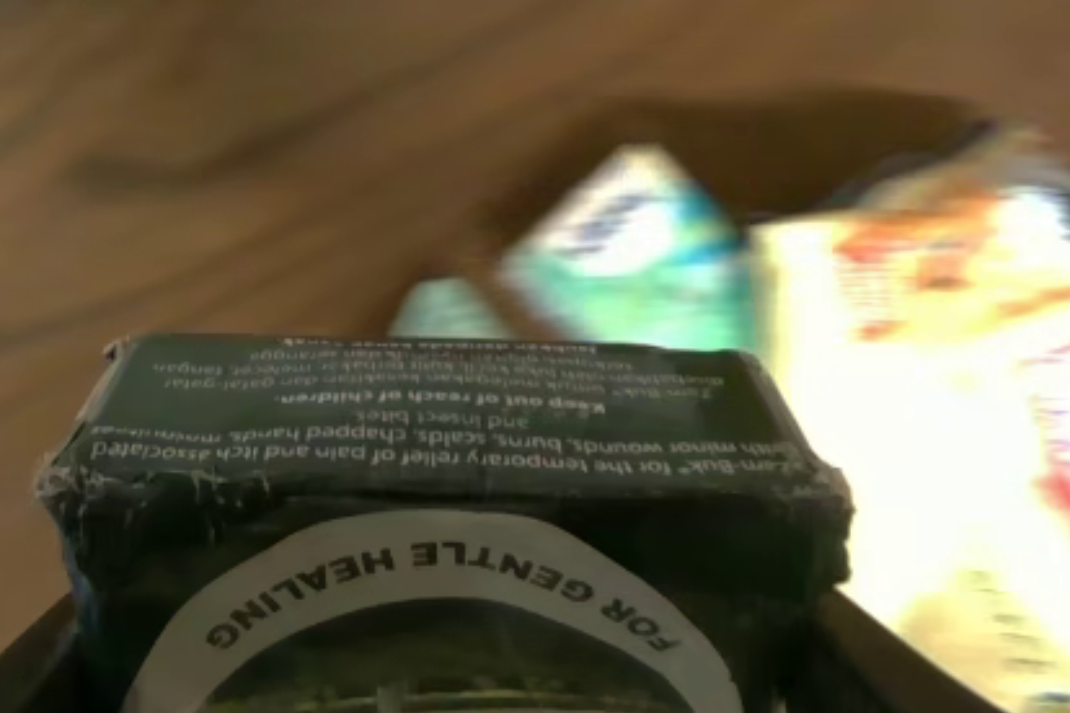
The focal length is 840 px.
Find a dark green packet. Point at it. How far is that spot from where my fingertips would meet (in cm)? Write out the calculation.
Where the fingertips would meet: at (409, 617), depth ≈ 9.5 cm
Dark green packet: at (451, 556), depth ≈ 6.1 cm
Ahead = object depth - fingertip depth = 6.1 - 9.5 = -3.4 cm
Right of the fingertips ≈ 0.3 cm
Down from the fingertips ≈ -1.7 cm
Distance = sqrt(ahead^2 + right^2 + down^2) = sqrt((-3.4)^2 + 0.3^2 + (-1.7)^2) = 3.8 cm
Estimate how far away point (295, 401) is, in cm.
7.3
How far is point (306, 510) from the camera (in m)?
0.061
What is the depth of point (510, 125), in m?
0.274
